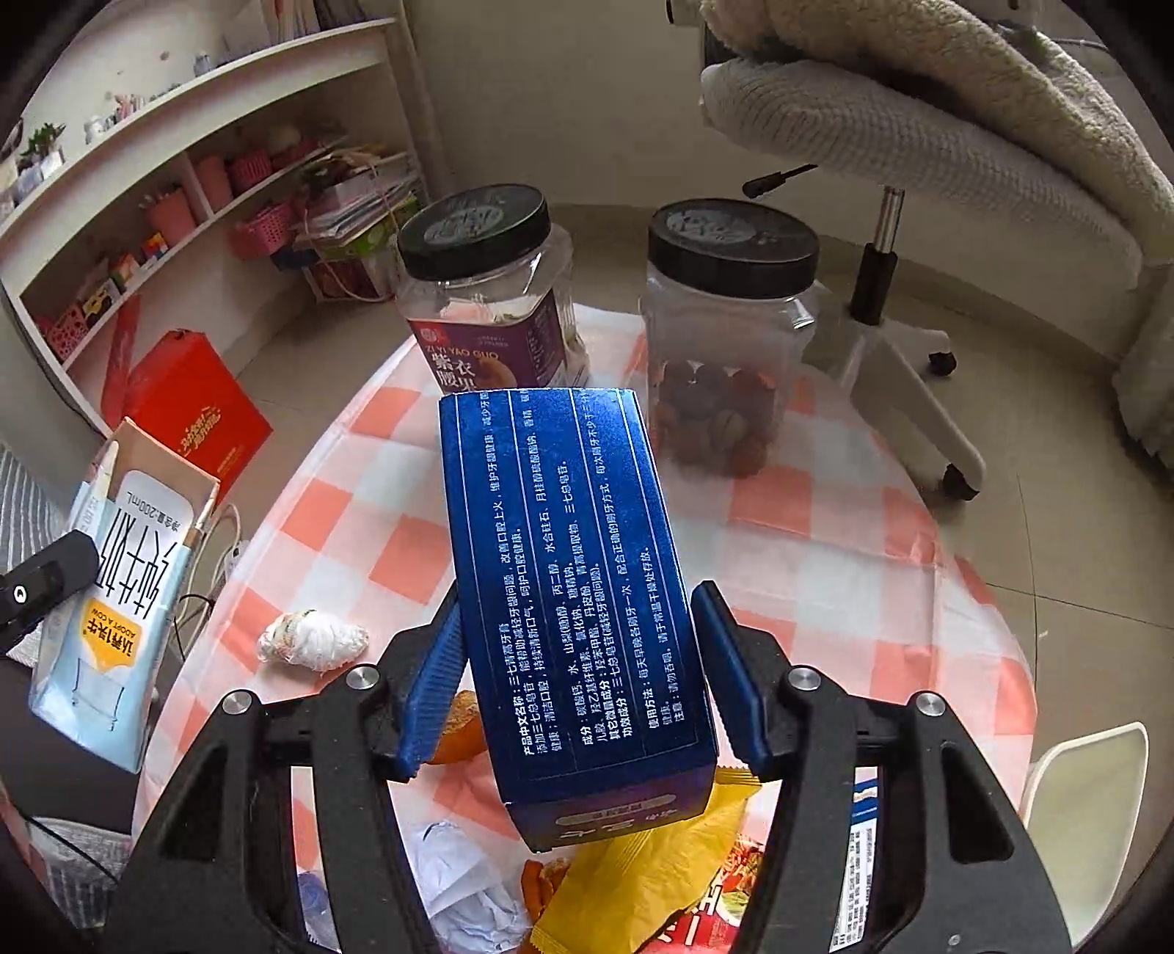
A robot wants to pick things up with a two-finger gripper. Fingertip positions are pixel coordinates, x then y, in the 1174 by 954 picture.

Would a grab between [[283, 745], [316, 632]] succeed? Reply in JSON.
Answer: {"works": false, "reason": "finger_hits_object"}

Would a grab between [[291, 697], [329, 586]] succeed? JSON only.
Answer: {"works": true}

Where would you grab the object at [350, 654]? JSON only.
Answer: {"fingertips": [[305, 685], [318, 602]]}

